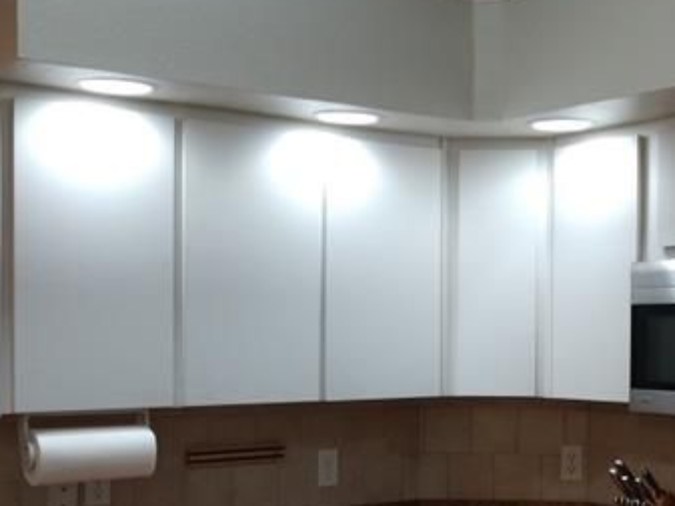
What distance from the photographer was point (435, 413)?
3.89 meters

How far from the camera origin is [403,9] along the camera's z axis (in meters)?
3.27

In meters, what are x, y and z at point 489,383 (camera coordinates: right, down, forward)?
(0.44, 0.38, 3.46)

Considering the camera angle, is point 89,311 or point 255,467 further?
point 255,467

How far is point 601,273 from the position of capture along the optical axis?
10.7 ft

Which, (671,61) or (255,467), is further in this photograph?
(255,467)

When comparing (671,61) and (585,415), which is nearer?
(671,61)

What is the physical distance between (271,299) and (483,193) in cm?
72

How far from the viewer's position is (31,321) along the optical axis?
2892mm

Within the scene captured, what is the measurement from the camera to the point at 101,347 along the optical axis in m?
2.98

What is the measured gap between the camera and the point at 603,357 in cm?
324

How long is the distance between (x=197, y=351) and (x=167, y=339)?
0.09 m

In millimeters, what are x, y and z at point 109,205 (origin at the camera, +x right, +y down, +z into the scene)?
(-537, -110, 3004)

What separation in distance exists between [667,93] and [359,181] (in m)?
0.92

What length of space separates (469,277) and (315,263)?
18.8 inches

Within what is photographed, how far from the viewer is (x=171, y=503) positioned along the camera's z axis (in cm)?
343

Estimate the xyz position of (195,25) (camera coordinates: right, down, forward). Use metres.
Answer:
(-0.32, -0.53, 2.94)

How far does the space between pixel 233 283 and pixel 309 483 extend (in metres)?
0.81

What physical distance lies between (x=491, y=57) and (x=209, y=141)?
2.67 ft

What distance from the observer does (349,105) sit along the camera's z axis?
3.15 m

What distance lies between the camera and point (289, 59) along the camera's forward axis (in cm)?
306
